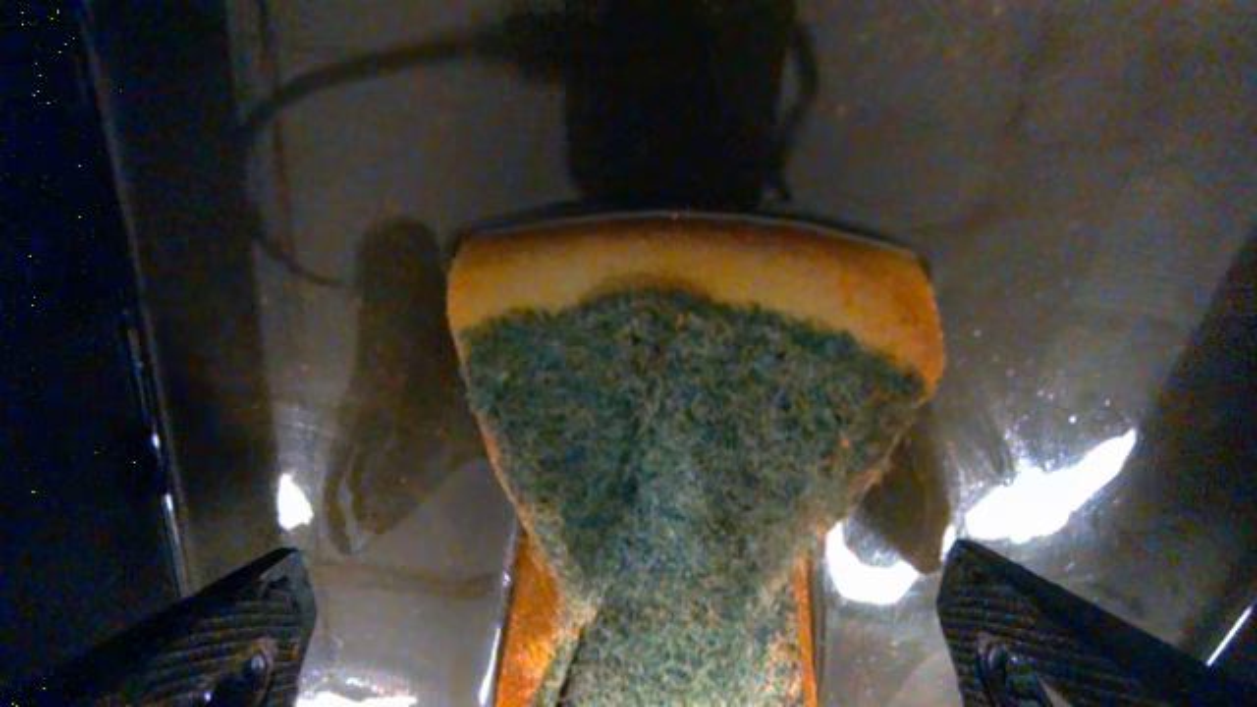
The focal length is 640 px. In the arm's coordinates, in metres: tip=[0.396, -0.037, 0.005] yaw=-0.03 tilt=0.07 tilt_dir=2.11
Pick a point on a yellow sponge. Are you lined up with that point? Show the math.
Yellow sponge: at (676, 452)
Going straight down, the gripper lands at: (625, 520)
Gap right in the image ≈ 0.006 m
Gap up in the image ≈ 0.027 m
Image right, in the arm's axes = (cos(yaw), sin(yaw)) = (cos(-0.03), sin(-0.03)) = (1.000, -0.030)
Image up, in the arm's axes = (-sin(yaw), cos(yaw)) = (0.030, 1.000)
Move = gap right · image right + gap up · image up = 0.006 · (1.000, -0.030) + 0.027 · (0.030, 1.000) = (0.007, 0.027) m
Goal = tip + move = (0.396, -0.037) + (0.007, 0.027) = (0.403, -0.010) m
Length of the move = √(0.007² + 0.027²) = 0.028 m
Lined up (within 0.02 m)? 0.028 ≥ 0.02, so no
